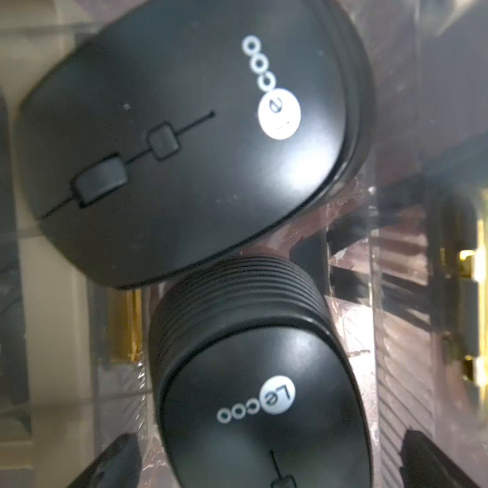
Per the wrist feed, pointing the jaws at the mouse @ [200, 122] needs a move up.
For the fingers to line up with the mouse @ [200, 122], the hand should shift 17 mm left.
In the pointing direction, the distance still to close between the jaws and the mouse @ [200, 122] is 19 mm.
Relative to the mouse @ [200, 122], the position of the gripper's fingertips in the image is lower.
